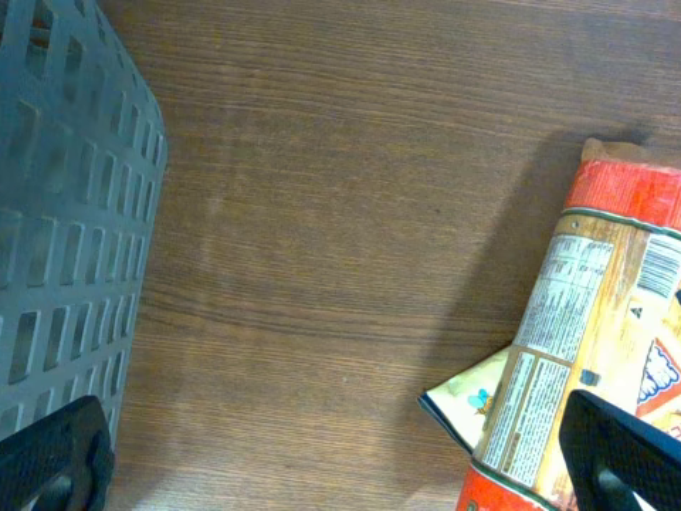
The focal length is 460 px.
How far away does pixel (558, 215) sit from the point where this was shot, in cm?
34.6 centimetres.
Pixel (91, 209) or pixel (600, 85), farther from camera?
Pixel (600, 85).
How far away from the viewer does pixel (353, 426) sit, in cm?
33.7 centimetres.
depth check: pixel (589, 349) beyond pixel (41, 135)? Reply YES or NO.
YES.
What's the distance from my viewpoint to pixel (95, 392), in cm?
28.3 centimetres.
